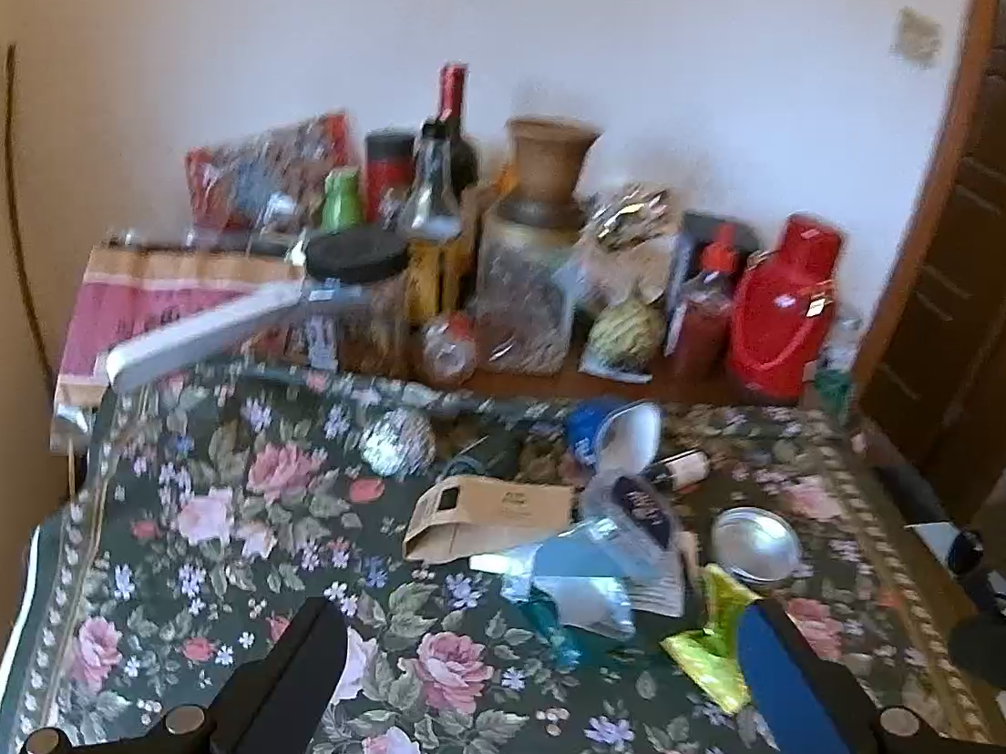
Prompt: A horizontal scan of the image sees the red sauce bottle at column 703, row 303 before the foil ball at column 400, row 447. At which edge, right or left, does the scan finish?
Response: left

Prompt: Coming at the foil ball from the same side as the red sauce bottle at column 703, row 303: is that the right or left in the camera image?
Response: right

